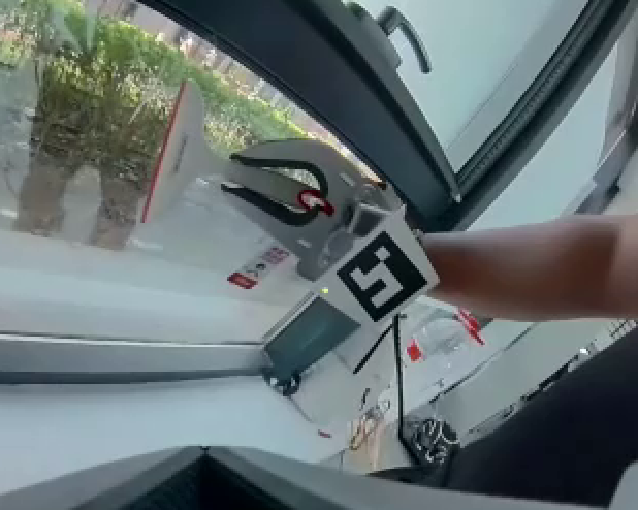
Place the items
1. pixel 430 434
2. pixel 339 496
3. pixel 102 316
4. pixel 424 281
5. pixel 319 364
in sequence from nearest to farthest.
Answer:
pixel 339 496
pixel 424 281
pixel 102 316
pixel 319 364
pixel 430 434

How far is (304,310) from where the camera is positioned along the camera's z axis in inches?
34.52

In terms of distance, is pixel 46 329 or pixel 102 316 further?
pixel 102 316

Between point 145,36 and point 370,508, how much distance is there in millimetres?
438

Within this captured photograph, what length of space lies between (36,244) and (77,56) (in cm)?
28.2

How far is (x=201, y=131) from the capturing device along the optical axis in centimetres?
27.4

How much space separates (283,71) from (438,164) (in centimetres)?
36.2

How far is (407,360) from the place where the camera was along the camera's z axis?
58.29 inches

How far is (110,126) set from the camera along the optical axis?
0.332m

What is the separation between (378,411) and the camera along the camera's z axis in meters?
1.158

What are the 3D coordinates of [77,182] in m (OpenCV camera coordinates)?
(-0.323, -0.113, 0.341)

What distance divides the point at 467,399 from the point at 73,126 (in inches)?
127.56

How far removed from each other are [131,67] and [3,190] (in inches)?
9.37

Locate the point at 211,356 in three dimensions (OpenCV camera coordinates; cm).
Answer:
(-25.2, 25.0, 70.4)

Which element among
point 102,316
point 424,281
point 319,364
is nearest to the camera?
point 424,281

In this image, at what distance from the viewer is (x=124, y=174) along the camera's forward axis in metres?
0.383

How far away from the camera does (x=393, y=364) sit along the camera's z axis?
0.901m

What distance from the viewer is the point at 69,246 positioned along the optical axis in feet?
1.252

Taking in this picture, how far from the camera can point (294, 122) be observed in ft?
1.615

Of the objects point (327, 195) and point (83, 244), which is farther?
point (83, 244)

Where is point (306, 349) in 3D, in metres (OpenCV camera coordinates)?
(-0.026, 0.262, 0.859)

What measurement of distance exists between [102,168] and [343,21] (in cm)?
35.3

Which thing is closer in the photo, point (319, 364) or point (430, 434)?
point (319, 364)
